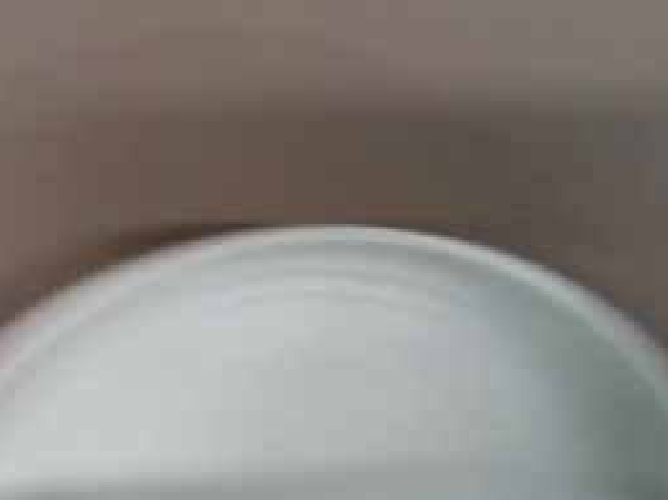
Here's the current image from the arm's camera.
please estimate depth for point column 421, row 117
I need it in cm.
It's 22 cm away.
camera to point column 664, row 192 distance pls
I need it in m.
Roughly 0.24 m from the viewpoint.
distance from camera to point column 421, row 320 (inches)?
I'd say 9 in.
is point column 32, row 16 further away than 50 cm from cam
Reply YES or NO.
NO.
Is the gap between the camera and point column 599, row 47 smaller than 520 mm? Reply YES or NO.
YES.
